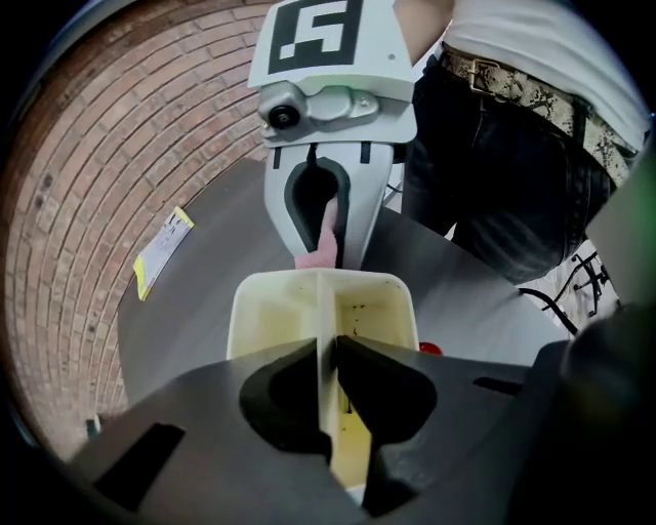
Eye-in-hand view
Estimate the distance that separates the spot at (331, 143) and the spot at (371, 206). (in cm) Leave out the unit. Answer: 4.8
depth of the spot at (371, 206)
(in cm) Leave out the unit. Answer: 9.0
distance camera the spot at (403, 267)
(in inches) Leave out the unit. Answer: 7.2
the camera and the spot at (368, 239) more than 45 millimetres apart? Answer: Yes.
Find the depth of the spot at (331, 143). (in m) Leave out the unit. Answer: 0.084
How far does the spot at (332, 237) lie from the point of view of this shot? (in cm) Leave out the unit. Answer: 10.2
